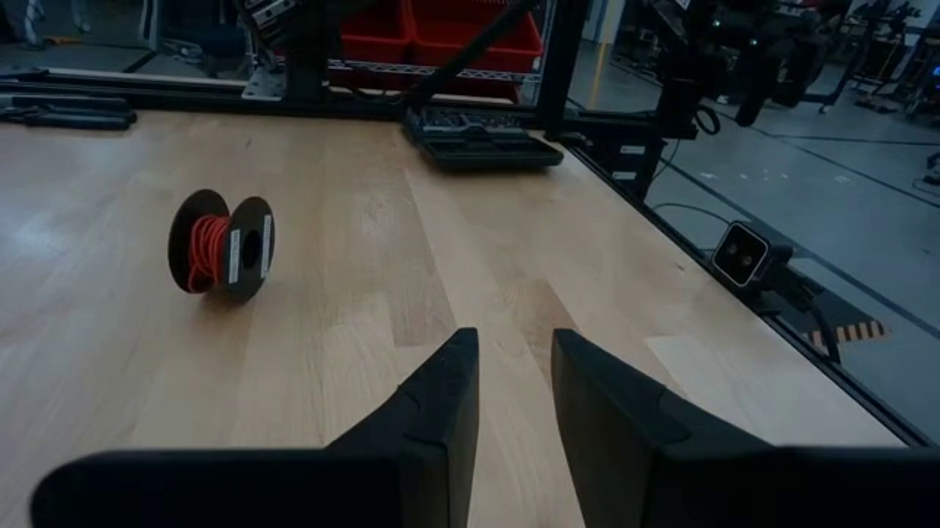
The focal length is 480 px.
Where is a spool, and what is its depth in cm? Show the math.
Position in the image: (250, 229)
Edge pixels: (169, 237), (272, 253)
Size in pixels = sqrt((272 - 169)^2 + (253 - 237)^2) = 104 px
Actual size ≈ 6.0 cm
Depth = focal length * actual size / size in pixels = 480 * 6.0 / 104 = 27.7 cm
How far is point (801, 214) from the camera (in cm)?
282.7
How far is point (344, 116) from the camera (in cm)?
66.6
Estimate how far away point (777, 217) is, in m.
2.736
